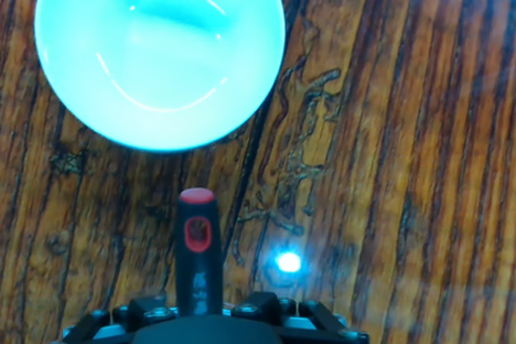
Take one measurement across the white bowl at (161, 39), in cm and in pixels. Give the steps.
Real span ~ 15.0 cm
Edges: (40, 60), (280, 60)
Apparent span = 280 - 40 = 240 px
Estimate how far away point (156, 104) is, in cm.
37.1
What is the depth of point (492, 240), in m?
0.407
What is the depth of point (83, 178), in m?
0.376
